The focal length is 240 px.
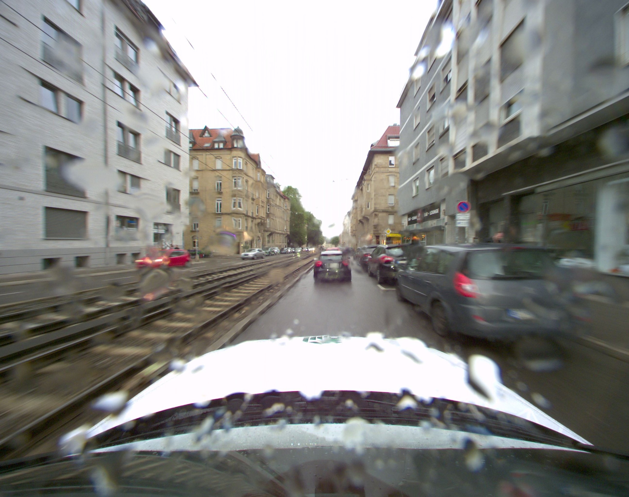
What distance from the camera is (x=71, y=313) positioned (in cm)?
595

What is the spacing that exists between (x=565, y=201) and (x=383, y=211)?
30472 mm

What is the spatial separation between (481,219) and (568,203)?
2.87 m

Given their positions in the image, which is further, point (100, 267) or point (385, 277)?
point (100, 267)

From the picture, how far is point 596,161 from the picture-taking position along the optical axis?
6182 millimetres

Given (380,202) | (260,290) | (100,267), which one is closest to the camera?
(260,290)

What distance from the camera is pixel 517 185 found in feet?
29.0

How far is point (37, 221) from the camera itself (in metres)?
12.8

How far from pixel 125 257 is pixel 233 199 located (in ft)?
78.8

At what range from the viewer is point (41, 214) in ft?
42.6

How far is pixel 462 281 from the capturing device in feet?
11.6

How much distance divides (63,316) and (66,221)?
1310 cm

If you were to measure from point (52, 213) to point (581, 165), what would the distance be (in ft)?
78.1

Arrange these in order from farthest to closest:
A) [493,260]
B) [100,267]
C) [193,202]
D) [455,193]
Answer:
[193,202]
[100,267]
[455,193]
[493,260]

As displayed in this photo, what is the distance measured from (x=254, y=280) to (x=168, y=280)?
379cm

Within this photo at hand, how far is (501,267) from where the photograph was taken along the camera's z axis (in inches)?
133

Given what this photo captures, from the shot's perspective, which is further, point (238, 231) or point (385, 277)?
point (238, 231)

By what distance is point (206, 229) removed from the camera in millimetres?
41185

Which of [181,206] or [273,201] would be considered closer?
[181,206]

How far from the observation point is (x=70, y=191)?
1452 cm

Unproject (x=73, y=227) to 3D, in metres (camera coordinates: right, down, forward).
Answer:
(-15.44, -1.25, 14.80)

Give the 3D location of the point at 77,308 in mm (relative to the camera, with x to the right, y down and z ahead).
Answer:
(-6449, 1617, 6295)

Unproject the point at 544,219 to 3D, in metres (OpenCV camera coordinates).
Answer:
(7.66, -0.92, 7.98)
